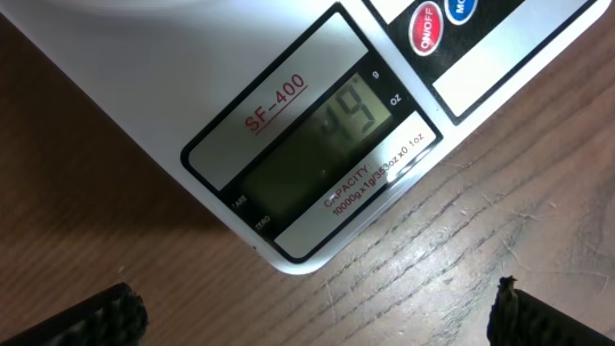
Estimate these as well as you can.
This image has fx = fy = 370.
Measured from the camera, the surface at (499, 130) is fourteen centimetres away.
Measured from the camera, the farther of the surface at (122, 199) and the surface at (316, 126) is the surface at (122, 199).
The distance from the surface at (289, 344) to the surface at (122, 199) is nine centimetres.
Measured from the camera, the surface at (339, 236) is thirteen centimetres away.
In this image, the depth of the surface at (289, 344) is roughly fifteen centimetres.
The actual distance between the surface at (316, 126) and the surface at (339, 236) is close to four centimetres.
The surface at (10, 203) lies at a distance from the surface at (499, 130) of about eighteen centimetres.
